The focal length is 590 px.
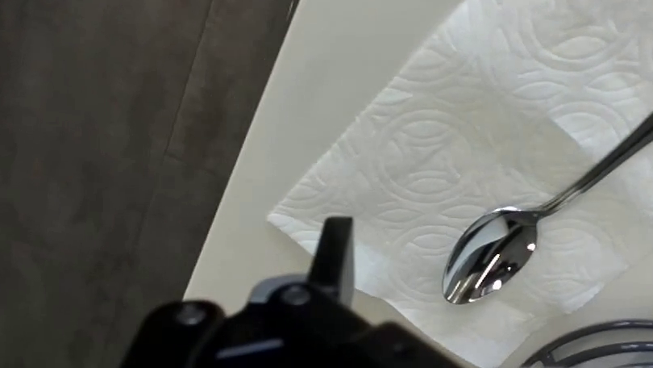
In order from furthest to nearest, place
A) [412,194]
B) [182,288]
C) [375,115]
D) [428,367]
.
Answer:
[182,288] → [412,194] → [375,115] → [428,367]

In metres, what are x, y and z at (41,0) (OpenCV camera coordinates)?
(-0.552, -0.360, 1.241)

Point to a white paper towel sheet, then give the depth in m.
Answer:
(434, 142), 0.297 m

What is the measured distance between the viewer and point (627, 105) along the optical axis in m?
0.27

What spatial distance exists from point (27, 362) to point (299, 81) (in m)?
1.92

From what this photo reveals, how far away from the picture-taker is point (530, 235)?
1.025ft

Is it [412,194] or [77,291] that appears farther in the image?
[77,291]

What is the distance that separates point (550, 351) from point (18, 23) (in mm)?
1259

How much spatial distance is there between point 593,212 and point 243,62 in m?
1.03

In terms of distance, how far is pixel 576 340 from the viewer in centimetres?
35.9

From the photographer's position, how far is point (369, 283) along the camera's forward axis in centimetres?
35.2

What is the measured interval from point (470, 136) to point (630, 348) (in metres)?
0.17

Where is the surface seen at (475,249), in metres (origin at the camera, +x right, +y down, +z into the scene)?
(0.083, 0.037, 0.321)

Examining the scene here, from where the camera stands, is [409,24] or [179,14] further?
[179,14]

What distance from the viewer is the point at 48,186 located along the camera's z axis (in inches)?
59.06

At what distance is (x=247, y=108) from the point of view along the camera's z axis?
1.30 meters

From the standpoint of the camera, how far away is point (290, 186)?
0.33m

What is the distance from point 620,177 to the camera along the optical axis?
289mm

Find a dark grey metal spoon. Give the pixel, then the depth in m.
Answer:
(493, 256), 0.318 m
